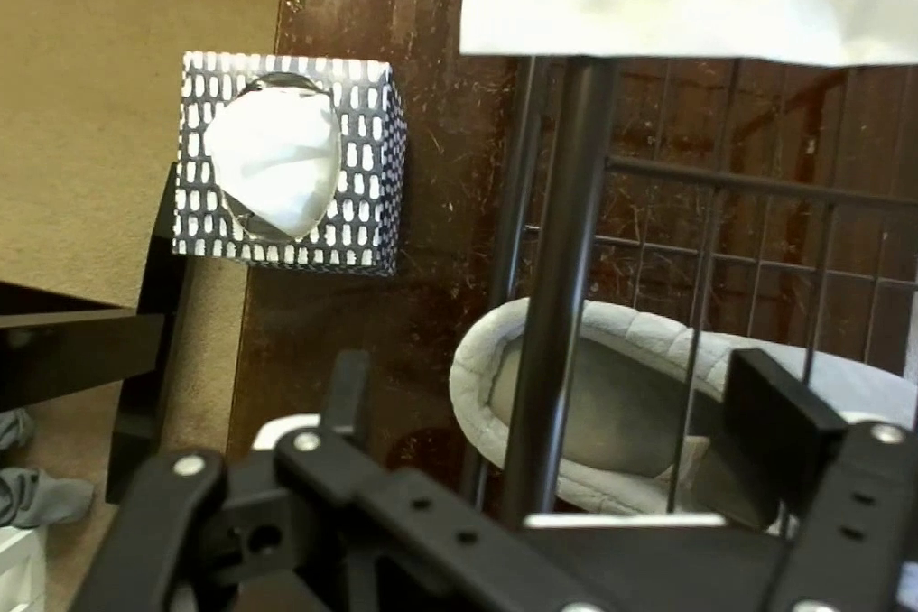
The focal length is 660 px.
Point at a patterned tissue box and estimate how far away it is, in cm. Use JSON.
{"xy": [347, 245], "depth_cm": 35.8}
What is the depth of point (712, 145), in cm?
48.0
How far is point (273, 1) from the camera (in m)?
1.253
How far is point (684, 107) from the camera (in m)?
0.482
